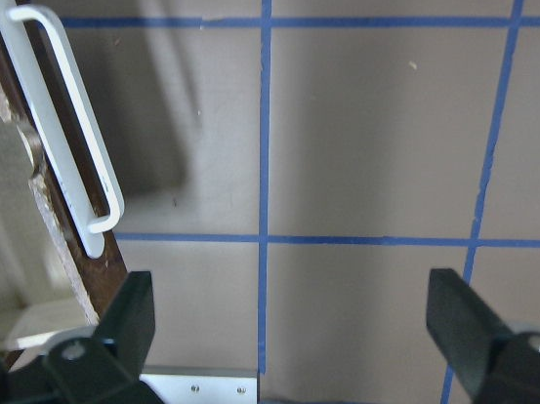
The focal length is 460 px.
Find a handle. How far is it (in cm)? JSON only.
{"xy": [11, 16], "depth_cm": 30.0}
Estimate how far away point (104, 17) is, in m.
0.45
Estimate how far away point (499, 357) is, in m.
0.10
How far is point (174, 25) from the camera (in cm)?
45.1
